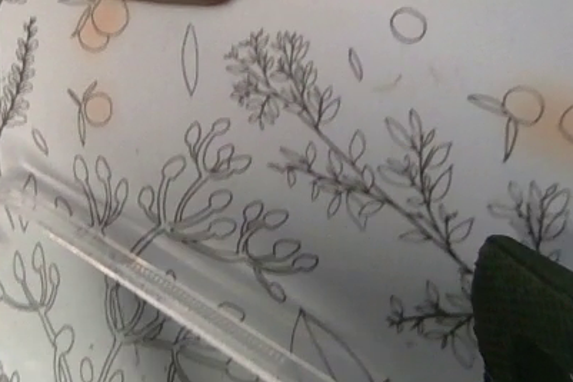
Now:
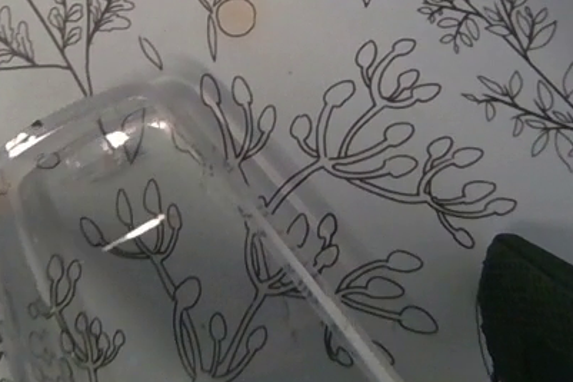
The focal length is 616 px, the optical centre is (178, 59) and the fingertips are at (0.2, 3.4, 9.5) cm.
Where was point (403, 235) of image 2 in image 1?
[228, 289]
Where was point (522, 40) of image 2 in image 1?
[313, 116]
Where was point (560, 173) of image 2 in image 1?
[353, 231]
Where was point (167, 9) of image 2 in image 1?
[51, 106]
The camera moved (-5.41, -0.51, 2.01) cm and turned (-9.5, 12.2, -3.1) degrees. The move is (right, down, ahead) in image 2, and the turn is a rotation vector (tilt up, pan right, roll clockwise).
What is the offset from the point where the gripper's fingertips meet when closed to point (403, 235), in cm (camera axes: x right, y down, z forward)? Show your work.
Match in image 1: (228, 289)
Lens distortion: small
Corrected for the turn = (228, 289) rotated by (9.5, -12.2, 3.1) degrees = (87, 178)
Parallax in x = 87 − 403 = -316 px
Pixels from centre = 87 − 178 = -91 px
Depth = (focal length × move right − pixels from centre × move ahead) ÷ parallax = (616 × (-5.41) − (-91) × 2.01) ÷ (-316) = (-3332.56 − (-182.91)) ÷ (-316) = -3149.65 ÷ (-316) = 10.0 cm
Right of the camera = (x − centre x) × depth ÷ focal length = (403 − 178) × 10.0 ÷ 616 = 3.7 cm
Down from the camera = (y − centre y) × depth ÷ focal length = (235 − 59) × 10.0 ÷ 616 = 2.9 cm
From the fingertips = (right, down, depth) − fingertips = (3.7, 2.9, 10.0) − (0.2, 3.4, 9.5) = (3.5, -0.5, 0.5) cm
Would closing now pinch that exact spot? maybe
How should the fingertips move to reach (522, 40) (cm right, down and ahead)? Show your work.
Match in image 1: (313, 116)
Lens distortion: small
Corrected for the turn = (313, 116) rotated by (9.5, -12.2, 3.1) degrees = (179, 17)
Parallax in x = 179 − 522 = -343 px
Pixels from centre = 179 − 178 = 1 px
Depth = (focal length × move right − pixels from centre × move ahead) ÷ parallax = (616 × (-5.41) − 1 × 2.01) ÷ (-343) = (-3332.56 − 2.01) ÷ (-343) = -3334.57 ÷ (-343) = 9.7 cm
Right of the camera = (x − centre x) × depth ÷ focal length = (522 − 178) × 9.7 ÷ 616 = 5.4 cm
Down from the camera = (y − centre y) × depth ÷ focal length = (40 − 59) × 9.7 ÷ 616 = -0.3 cm
From the fingertips = (right, down, depth) − fingertips = (5.4, -0.3, 9.7) − (0.2, 3.4, 9.5) = (5.2, -3.7, 0.2) cm
Would closing now pinch that exact spot? no
